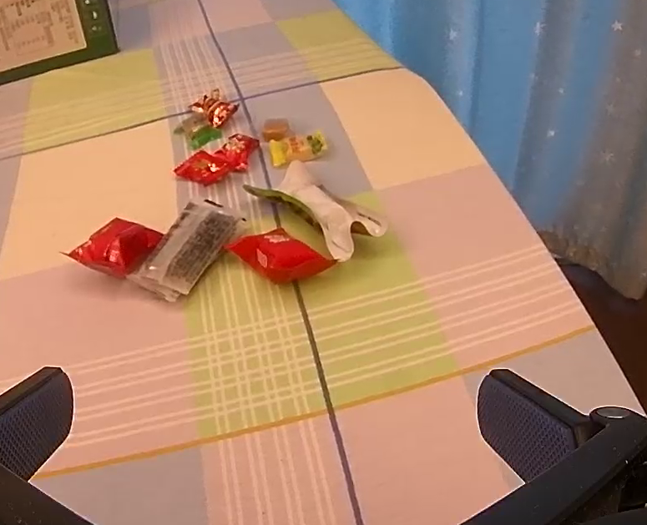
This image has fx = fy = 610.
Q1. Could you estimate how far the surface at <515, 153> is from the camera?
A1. 122.9 cm

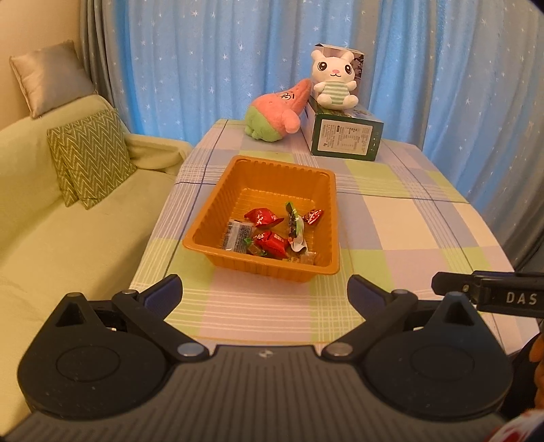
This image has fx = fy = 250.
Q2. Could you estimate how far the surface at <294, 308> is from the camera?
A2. 33.8 cm

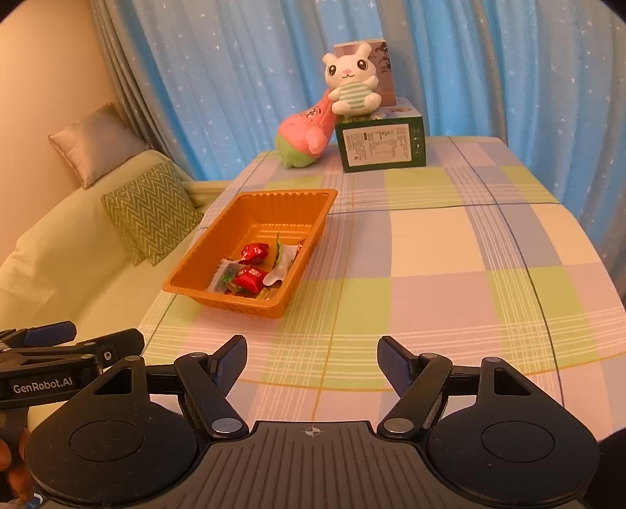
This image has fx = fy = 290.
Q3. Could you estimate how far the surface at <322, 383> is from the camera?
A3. 32.2 cm

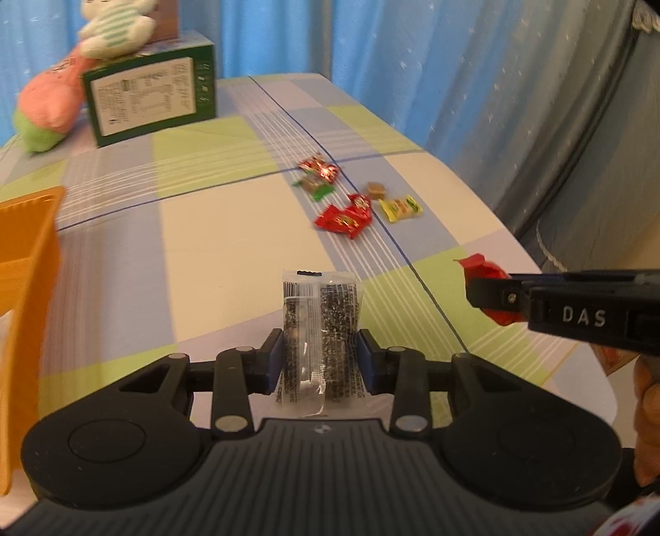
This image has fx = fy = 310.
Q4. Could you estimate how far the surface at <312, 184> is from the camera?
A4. 33.3 cm

